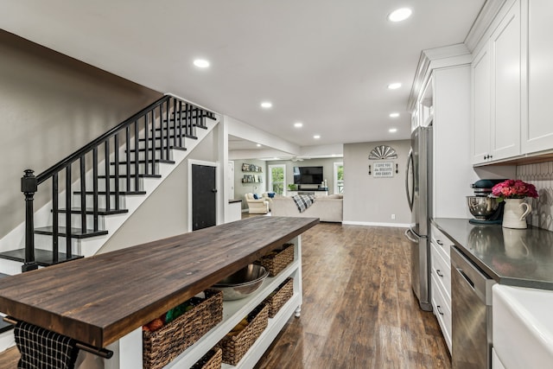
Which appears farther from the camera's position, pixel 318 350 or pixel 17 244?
pixel 17 244

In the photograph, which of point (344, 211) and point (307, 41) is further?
point (344, 211)

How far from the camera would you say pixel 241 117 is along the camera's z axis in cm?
511

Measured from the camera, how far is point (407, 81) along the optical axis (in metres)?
3.26

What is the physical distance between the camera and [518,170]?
2.24 meters

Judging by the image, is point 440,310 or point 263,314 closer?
point 263,314

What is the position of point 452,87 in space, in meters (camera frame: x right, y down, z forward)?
(1.57, -0.87, 2.47)

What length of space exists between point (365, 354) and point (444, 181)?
63.1 inches

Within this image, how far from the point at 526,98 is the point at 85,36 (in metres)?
3.16

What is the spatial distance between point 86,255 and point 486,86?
143 inches

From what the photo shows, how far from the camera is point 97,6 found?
74.8 inches

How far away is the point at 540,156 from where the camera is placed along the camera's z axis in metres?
1.58

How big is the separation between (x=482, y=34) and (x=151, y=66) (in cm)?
298

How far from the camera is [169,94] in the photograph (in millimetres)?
3791

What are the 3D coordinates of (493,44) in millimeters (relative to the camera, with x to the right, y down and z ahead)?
(1501, -967, 1904)

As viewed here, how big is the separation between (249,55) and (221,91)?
1.10 metres

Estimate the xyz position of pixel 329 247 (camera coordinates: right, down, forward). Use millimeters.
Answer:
(986, 1170, 5117)

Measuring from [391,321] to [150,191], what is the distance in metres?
3.02

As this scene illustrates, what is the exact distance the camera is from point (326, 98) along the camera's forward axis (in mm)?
3902

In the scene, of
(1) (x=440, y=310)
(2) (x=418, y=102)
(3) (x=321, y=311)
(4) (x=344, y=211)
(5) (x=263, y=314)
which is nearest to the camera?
(5) (x=263, y=314)

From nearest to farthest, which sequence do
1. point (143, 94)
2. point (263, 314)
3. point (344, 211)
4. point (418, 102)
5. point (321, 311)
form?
point (263, 314)
point (321, 311)
point (418, 102)
point (143, 94)
point (344, 211)

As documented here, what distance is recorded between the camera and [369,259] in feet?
14.2

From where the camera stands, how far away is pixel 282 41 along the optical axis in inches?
93.3
